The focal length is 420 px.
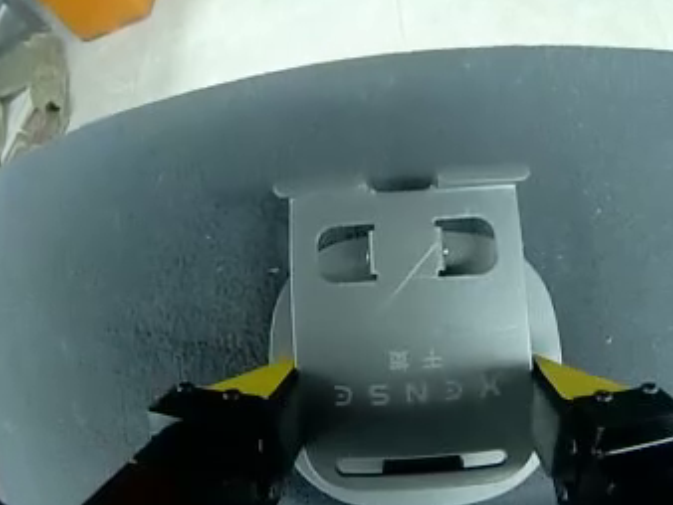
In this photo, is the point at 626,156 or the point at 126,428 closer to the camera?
the point at 626,156

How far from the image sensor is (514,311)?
0.313 ft

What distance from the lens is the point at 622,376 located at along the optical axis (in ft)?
0.345

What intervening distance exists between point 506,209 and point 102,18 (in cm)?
154.5

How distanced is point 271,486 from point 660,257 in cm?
13.2

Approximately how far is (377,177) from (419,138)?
1.9 cm

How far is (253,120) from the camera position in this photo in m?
0.141

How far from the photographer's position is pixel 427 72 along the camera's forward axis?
13.2 centimetres

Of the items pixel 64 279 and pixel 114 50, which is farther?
pixel 114 50

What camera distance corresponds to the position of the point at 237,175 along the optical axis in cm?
13.9

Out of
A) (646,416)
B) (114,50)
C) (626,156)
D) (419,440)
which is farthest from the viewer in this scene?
(114,50)

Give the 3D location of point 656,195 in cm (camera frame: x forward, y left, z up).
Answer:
(11.0, -10.6, 1.7)

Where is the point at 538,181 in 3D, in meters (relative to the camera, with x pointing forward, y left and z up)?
(0.119, -0.063, 0.022)

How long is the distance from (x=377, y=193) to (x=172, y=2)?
55.68 inches

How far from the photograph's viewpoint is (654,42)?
81.4 cm

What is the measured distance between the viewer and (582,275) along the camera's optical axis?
0.369 feet

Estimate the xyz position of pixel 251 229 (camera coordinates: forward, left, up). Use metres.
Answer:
(0.135, 0.028, 0.007)

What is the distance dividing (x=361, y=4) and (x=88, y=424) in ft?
3.688

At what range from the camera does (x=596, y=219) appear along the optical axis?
4.48 inches

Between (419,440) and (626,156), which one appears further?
(626,156)

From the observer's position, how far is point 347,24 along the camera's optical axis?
38.50 inches

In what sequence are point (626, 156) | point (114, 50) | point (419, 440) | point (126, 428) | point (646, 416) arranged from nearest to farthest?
1. point (646, 416)
2. point (419, 440)
3. point (626, 156)
4. point (126, 428)
5. point (114, 50)

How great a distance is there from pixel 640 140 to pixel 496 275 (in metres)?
0.080
